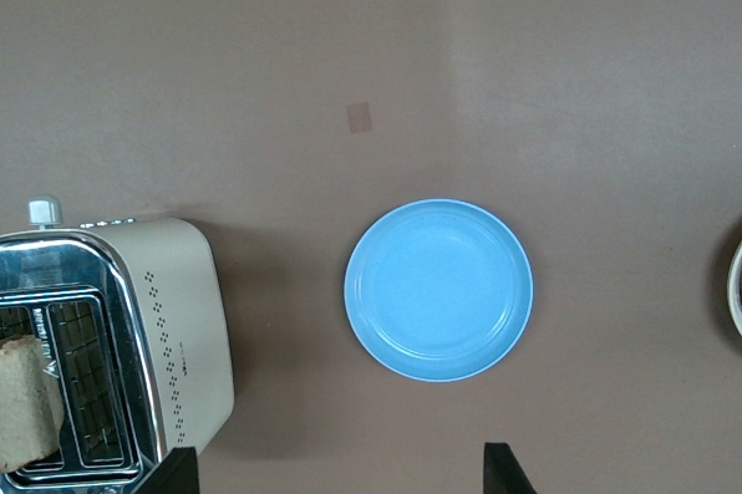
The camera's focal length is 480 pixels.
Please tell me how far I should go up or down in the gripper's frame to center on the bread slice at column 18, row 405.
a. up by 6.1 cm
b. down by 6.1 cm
b
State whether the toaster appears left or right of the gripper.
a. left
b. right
a
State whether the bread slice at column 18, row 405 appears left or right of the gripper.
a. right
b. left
b
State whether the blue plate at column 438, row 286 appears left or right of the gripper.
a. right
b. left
a
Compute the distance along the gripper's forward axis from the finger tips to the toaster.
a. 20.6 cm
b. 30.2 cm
a
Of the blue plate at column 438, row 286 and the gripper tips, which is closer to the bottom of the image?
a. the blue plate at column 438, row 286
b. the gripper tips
b
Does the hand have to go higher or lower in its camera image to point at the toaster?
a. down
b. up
b
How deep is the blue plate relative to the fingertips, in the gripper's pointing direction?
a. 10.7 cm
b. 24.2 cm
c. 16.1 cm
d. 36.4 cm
d
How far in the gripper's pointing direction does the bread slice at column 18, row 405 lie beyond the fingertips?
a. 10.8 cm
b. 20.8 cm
b
